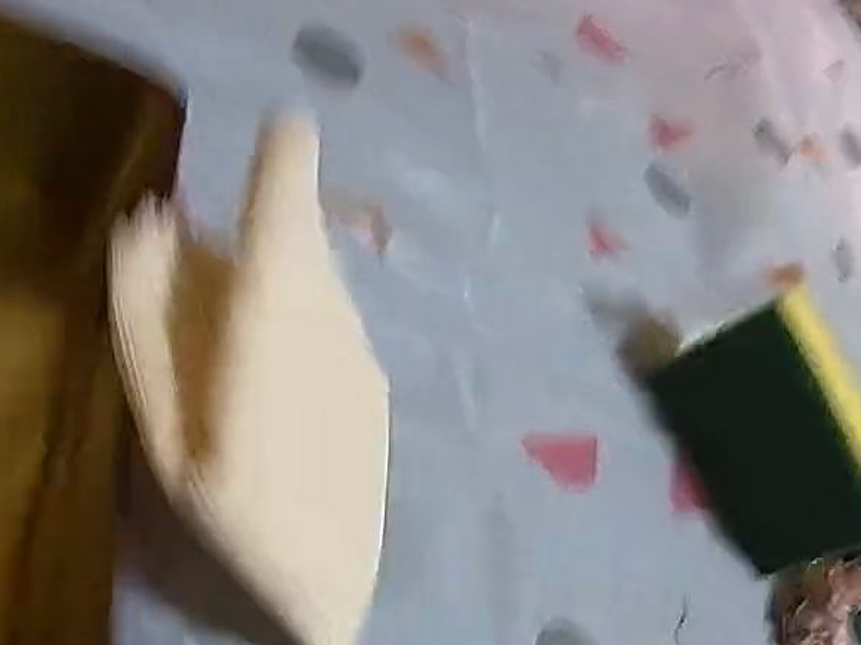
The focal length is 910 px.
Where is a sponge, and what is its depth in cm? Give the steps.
Location: (795, 466)
Endpoints: (721, 329), (842, 553)
Apparent span = sqrt((842 - 721)^2 + (553 - 329)^2) = 255 px
Real span: about 10.0 cm
Depth = focal length * real span / apparent span = 910 * 10.0 / 255 = 35.7 cm
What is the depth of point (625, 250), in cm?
39.9
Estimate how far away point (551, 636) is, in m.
0.274
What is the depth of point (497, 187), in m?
0.349
